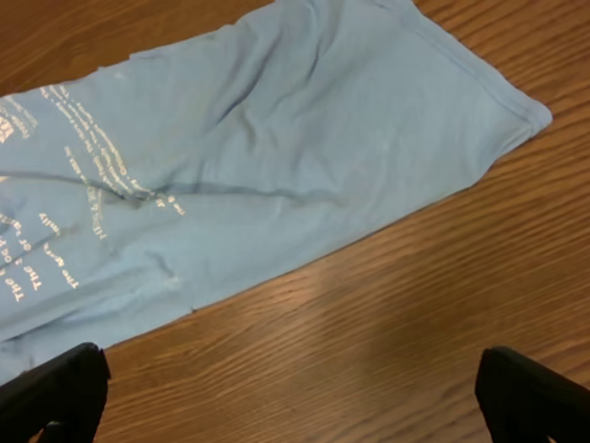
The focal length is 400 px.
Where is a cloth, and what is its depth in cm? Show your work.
Position in the image: (121, 192)
Edges: (148, 52), (244, 288)
Apparent size = sqrt((244 - 148)**2 + (288 - 52)**2) = 255 px
Real size ~ 21.5 cm
Distance = focal length * real size / apparent size = 400 * 21.5 / 255 = 33.7 cm
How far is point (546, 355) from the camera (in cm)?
26.7
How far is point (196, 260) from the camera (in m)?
0.316
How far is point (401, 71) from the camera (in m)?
0.299
